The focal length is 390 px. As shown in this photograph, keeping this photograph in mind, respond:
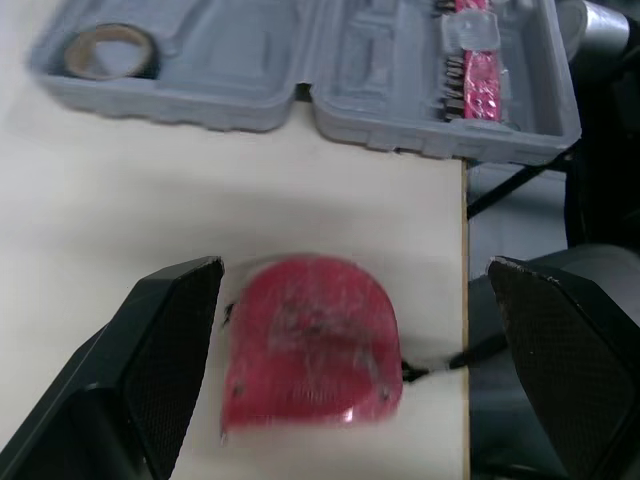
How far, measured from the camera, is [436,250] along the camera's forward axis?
0.530 feet

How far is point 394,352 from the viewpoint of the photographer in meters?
0.131

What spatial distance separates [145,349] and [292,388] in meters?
0.071

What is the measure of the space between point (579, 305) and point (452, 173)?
0.118 meters

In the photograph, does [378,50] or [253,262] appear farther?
[378,50]

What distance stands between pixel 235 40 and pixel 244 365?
0.164 meters

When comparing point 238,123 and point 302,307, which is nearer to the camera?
point 302,307

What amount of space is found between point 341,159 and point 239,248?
61 millimetres

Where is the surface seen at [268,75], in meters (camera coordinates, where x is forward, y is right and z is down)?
(0.191, -0.026, -0.080)

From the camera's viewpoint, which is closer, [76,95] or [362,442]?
[362,442]

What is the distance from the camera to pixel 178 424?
0.225ft

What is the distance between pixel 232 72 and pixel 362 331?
0.140 metres

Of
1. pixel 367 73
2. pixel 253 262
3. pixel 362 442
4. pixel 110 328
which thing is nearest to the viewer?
pixel 110 328

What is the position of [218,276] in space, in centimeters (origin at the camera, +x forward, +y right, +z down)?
(9.6, -2.5, 0.9)

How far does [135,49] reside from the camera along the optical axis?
19.2 centimetres

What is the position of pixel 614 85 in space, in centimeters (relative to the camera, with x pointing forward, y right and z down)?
(27.7, 21.0, -10.9)

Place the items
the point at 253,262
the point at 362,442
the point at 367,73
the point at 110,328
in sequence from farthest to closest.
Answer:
1. the point at 367,73
2. the point at 253,262
3. the point at 362,442
4. the point at 110,328

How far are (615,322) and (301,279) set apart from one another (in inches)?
3.71

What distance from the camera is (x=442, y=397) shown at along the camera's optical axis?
13.6 centimetres

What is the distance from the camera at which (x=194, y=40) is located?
0.201 m

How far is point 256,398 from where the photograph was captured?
4.76 inches

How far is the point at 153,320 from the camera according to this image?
6.5cm

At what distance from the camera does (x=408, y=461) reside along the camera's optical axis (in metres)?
0.126
